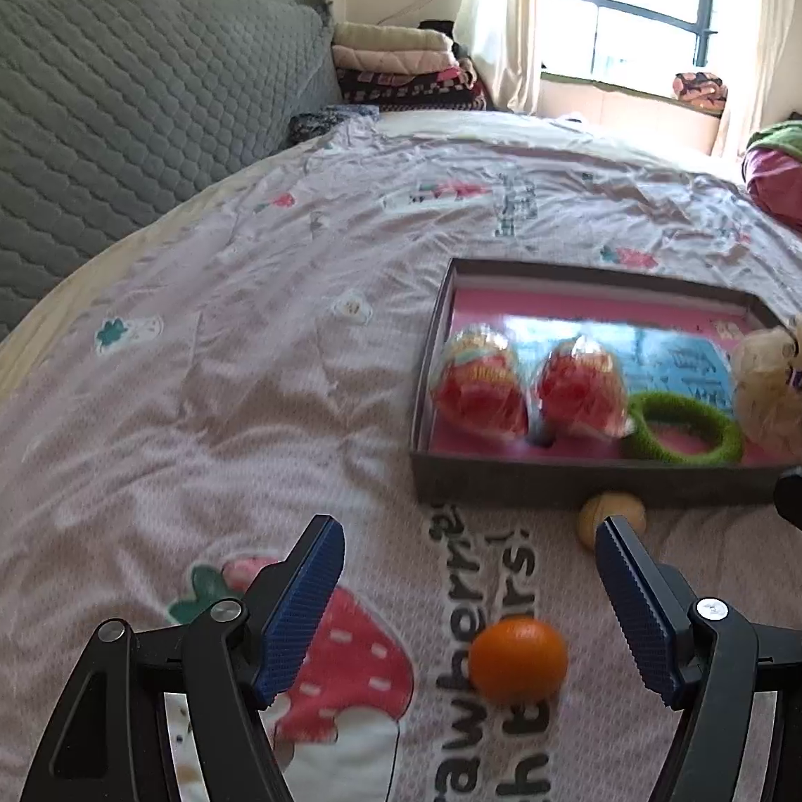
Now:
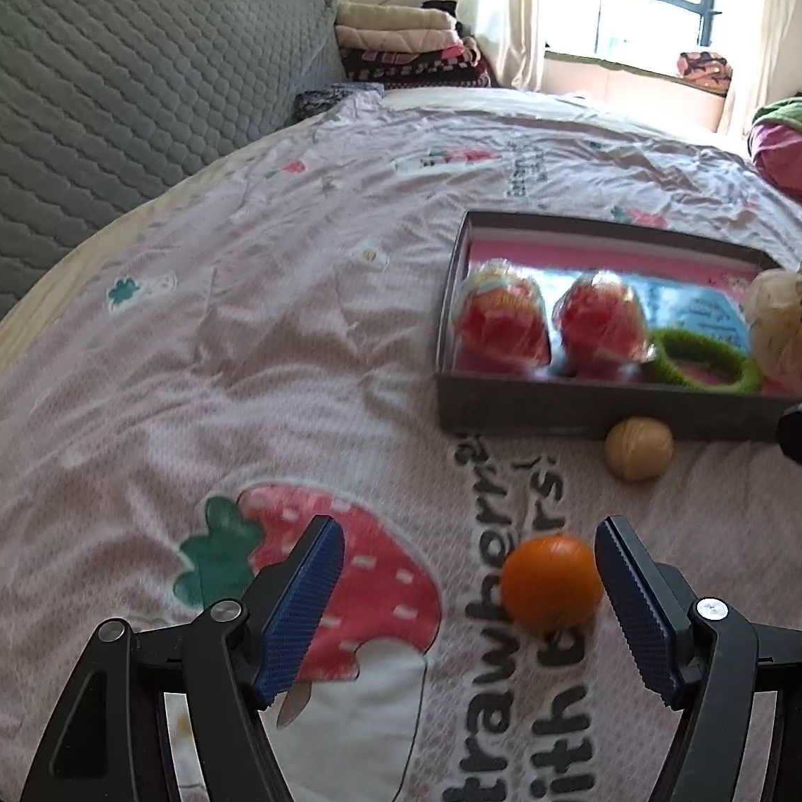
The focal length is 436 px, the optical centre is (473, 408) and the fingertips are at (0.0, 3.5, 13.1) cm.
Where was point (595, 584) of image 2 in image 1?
[559, 662]
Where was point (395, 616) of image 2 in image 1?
[370, 687]
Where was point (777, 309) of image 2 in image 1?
[761, 373]
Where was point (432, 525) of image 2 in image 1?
[405, 602]
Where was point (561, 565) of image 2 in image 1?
[526, 647]
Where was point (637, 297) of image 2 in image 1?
[617, 365]
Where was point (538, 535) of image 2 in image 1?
[508, 612]
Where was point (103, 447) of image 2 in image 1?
[92, 508]
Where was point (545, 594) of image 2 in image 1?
[510, 673]
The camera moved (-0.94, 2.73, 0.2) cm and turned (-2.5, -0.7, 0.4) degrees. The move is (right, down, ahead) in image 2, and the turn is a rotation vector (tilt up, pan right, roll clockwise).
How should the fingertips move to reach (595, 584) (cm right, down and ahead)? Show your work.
Same point in image 1: (559, 662)
Lens distortion: too large to triangulate
Depth by eye ≈ 14.2 cm
Right of the camera ≈ 4.3 cm
Down from the camera ≈ 6.3 cm
Offset = (right, down, depth) − fingertips = (4.3, 6.3, 14.2) − (0.0, 3.5, 13.1) = (4.3, 2.8, 1.1) cm
Between the fingers? no
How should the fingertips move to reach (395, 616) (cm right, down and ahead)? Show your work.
Same point in image 1: (370, 687)
Lens distortion: too large to triangulate
Depth by eye ≈ 14.6 cm
Right of the camera ≈ -2.9 cm
Down from the camera ≈ 7.7 cm
Offset = (right, down, depth) − fingertips = (-2.9, 7.7, 14.6) − (0.0, 3.5, 13.1) = (-2.9, 4.2, 1.5) cm
Between the fingers? no
